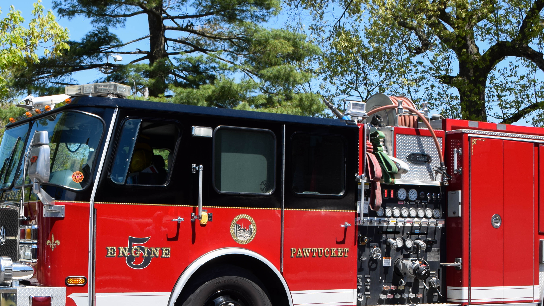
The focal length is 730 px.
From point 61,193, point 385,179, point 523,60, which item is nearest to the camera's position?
point 61,193

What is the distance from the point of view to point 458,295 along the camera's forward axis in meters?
9.07

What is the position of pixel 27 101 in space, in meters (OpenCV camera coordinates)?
(-2.65, -0.55, 8.18)

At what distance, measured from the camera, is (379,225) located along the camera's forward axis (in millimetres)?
8757

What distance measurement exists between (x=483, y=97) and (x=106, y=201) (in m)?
15.7

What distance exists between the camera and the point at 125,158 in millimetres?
7352

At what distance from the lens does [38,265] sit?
7125 millimetres

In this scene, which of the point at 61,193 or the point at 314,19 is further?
the point at 314,19

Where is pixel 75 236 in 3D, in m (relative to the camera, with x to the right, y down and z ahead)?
(-1.85, 0.79, 7.02)

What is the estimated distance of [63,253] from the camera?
6969 mm

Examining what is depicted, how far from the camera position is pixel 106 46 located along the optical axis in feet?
72.5

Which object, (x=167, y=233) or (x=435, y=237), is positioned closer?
(x=167, y=233)

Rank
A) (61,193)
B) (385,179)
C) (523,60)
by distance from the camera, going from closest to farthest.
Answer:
(61,193), (385,179), (523,60)

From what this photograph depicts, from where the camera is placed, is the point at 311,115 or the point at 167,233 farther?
the point at 311,115

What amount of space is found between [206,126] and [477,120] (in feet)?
48.2

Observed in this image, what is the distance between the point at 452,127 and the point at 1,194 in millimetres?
5501

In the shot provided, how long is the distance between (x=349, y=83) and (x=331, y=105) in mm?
13206

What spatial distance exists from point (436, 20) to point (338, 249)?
1400 cm

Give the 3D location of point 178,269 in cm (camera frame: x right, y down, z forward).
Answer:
(-94, 117, 745)

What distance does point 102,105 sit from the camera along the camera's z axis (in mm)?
7405

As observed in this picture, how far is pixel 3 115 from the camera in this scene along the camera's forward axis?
2022 centimetres

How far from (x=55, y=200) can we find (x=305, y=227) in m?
2.70

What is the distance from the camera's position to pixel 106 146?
726 cm
